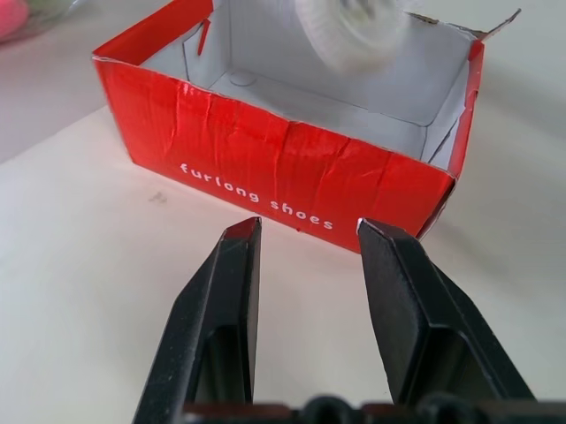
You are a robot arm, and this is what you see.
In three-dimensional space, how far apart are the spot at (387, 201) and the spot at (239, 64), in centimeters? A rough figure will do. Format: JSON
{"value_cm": 22}
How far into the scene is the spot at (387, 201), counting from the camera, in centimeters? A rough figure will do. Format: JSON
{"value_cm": 17}
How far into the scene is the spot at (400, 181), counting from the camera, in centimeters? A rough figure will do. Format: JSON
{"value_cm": 16}
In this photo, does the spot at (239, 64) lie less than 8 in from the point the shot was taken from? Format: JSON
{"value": false}
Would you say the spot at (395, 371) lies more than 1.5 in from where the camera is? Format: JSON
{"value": true}
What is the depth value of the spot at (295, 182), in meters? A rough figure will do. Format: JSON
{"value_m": 0.19}
